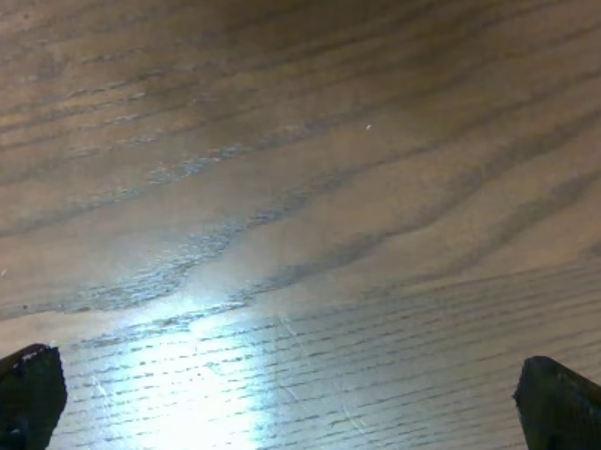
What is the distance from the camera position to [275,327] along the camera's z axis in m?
0.179

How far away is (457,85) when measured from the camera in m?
0.160

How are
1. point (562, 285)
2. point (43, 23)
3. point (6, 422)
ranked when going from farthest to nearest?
point (562, 285) > point (43, 23) > point (6, 422)

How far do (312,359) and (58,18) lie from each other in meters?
0.147

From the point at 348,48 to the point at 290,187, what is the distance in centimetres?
5.0

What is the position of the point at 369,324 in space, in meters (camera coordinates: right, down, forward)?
(0.025, 0.036, 0.179)

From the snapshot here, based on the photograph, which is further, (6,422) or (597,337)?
(597,337)

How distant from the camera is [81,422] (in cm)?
18.7

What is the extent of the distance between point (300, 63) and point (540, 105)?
81 millimetres

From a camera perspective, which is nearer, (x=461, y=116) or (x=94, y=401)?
(x=461, y=116)

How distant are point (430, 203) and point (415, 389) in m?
0.072

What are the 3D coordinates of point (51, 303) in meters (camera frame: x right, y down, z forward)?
(-0.092, 0.029, 0.176)

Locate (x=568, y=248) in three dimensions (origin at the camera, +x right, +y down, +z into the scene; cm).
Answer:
(9.5, 0.8, 17.3)

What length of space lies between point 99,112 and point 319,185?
0.259 feet

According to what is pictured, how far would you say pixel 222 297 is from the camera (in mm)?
176

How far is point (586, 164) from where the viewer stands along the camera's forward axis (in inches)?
6.56

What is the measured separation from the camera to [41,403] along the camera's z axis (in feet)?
0.296

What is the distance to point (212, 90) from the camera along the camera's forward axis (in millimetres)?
160

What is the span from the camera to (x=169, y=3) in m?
0.153

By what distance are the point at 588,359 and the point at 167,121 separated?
175mm

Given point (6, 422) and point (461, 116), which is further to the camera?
point (461, 116)

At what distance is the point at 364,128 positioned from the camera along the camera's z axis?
16.3 centimetres

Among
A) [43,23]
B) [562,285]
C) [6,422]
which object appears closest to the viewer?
[6,422]
